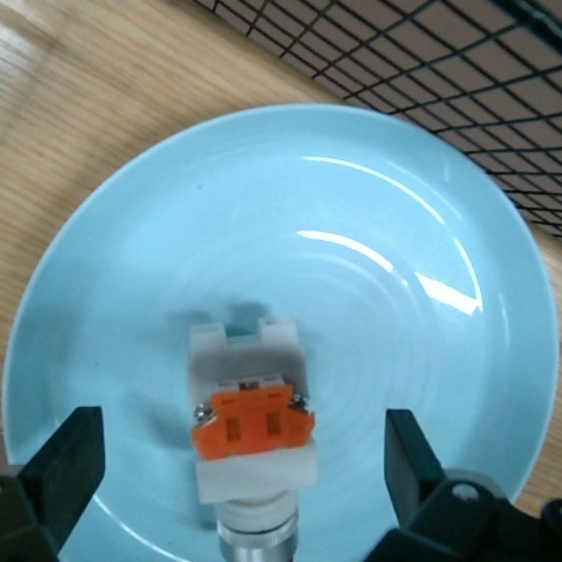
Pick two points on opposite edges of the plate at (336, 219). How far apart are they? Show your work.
Real size ≈ 18.2 cm
Edges: (12, 333), (557, 333)
Apparent size = 557 - 12 = 545 px
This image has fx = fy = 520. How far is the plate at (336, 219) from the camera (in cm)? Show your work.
Distance from the camera = focal length * real size / apparent size = 520 * 18.2 / 545 = 17.4 cm
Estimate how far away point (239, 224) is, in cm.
17.0
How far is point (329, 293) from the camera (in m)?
0.183
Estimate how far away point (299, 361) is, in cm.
16.5
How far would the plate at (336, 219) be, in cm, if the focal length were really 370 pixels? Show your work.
Distance from the camera = focal length * real size / apparent size = 370 * 18.2 / 545 = 12.4 cm
